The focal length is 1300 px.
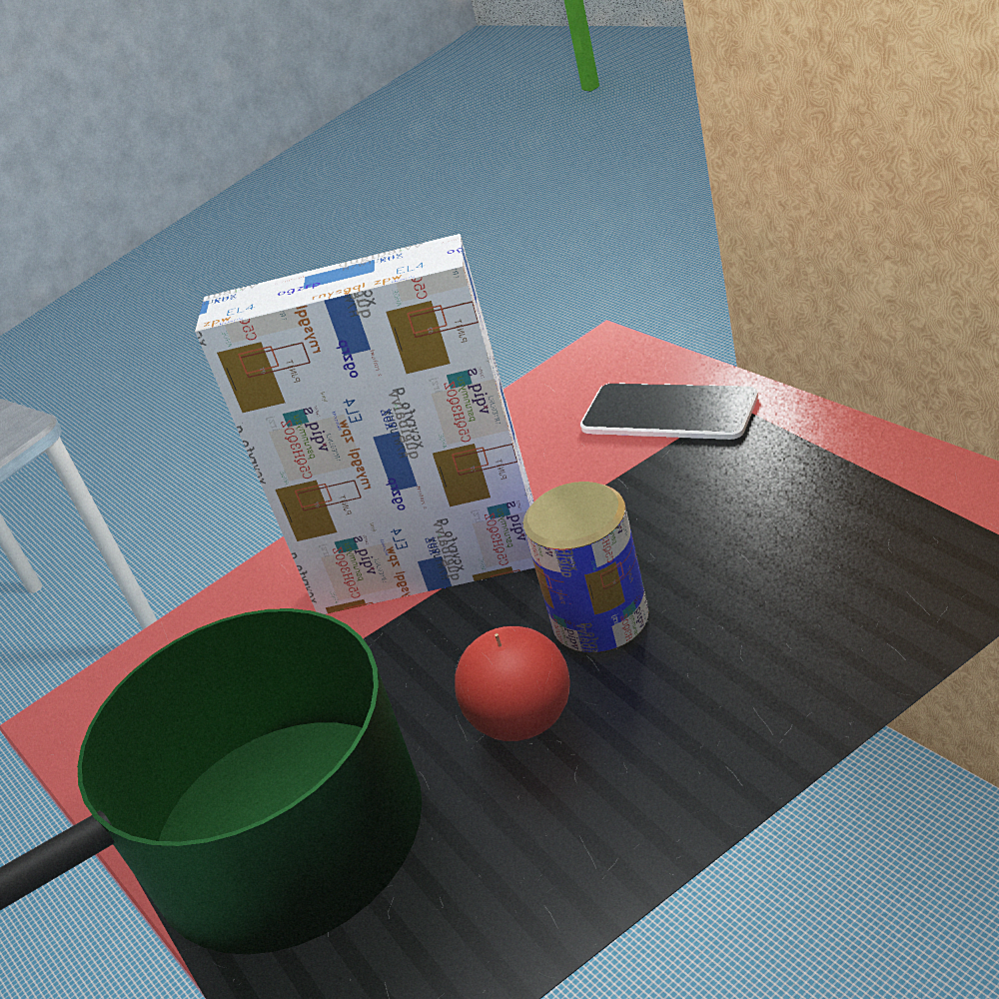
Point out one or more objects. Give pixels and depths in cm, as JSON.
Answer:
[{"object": "pot", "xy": [233, 767], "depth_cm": 95.3}, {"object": "can", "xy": [586, 566], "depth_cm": 90.8}]

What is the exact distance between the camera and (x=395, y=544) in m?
1.034

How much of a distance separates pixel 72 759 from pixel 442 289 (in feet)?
1.526

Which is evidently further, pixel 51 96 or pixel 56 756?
pixel 51 96

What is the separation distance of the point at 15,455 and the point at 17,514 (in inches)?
32.09

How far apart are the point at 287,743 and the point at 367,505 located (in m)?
0.190

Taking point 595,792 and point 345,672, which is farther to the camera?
point 345,672

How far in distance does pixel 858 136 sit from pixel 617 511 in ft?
1.683

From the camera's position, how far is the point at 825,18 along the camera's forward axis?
1157 millimetres

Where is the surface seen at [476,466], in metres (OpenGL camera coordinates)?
(-0.018, 0.026, -0.994)

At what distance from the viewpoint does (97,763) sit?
0.853m

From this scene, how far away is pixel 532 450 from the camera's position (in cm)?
119.3

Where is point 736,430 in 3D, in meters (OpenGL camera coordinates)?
(0.205, 0.060, -1.128)

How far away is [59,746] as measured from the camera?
1.024m

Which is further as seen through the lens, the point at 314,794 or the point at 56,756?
the point at 56,756

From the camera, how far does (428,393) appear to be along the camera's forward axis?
953 mm

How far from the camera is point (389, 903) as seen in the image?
0.830 metres

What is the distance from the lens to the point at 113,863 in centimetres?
91.4
